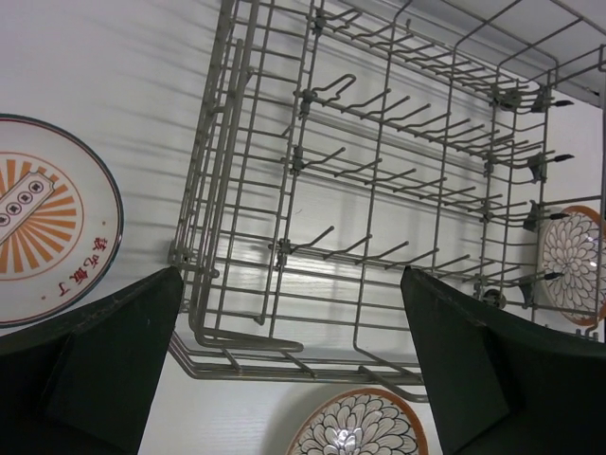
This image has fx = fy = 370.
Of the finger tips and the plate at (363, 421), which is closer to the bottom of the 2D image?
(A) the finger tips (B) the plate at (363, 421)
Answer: B
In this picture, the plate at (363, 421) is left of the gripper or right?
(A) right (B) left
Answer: A
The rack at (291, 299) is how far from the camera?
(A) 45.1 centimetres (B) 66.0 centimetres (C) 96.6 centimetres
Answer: A
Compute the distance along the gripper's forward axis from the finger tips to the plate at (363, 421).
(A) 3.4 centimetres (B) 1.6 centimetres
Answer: A
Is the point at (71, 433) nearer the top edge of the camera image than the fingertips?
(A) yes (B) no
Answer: B
